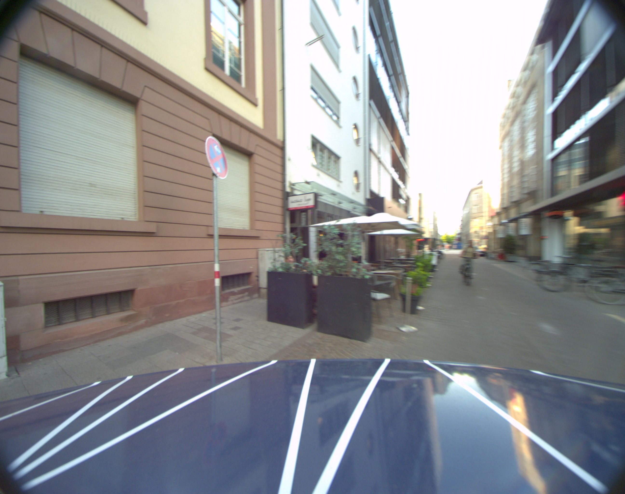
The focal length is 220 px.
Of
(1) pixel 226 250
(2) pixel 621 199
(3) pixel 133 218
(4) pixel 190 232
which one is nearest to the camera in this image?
(3) pixel 133 218

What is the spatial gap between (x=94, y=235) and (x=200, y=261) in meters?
1.77

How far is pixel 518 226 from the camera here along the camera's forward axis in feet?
74.9

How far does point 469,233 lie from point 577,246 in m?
73.9

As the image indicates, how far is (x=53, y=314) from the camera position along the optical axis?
3.08m

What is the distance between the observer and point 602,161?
10.4 meters

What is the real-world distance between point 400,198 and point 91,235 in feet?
83.8

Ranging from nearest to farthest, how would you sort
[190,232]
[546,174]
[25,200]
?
[25,200]
[190,232]
[546,174]

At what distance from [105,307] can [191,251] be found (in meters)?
1.62

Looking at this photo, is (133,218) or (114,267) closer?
(114,267)

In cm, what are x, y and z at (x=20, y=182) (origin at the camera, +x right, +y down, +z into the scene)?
(-392, -89, 293)

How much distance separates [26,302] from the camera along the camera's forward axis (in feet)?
9.18

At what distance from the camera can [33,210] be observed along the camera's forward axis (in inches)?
119

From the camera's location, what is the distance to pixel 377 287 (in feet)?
18.9

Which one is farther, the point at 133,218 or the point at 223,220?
the point at 223,220

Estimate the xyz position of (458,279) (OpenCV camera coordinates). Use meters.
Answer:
(7.16, 1.50, 10.82)

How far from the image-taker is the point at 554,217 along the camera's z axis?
14.1 metres

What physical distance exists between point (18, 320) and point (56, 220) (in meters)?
1.39

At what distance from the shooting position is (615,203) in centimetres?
1011

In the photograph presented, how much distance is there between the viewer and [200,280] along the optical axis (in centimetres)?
478

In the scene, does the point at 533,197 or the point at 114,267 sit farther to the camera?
the point at 533,197

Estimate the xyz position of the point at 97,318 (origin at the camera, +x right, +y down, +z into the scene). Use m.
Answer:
(-3.51, 1.11, 3.56)

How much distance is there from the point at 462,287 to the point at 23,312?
1148 centimetres
